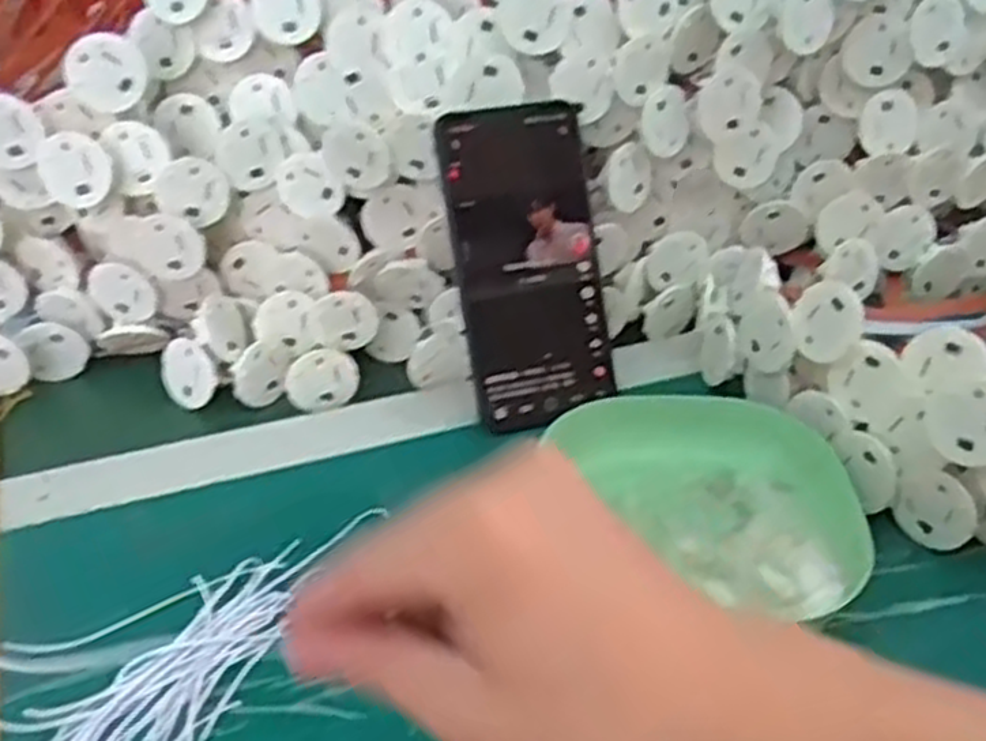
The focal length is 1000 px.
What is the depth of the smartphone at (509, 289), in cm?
52.3
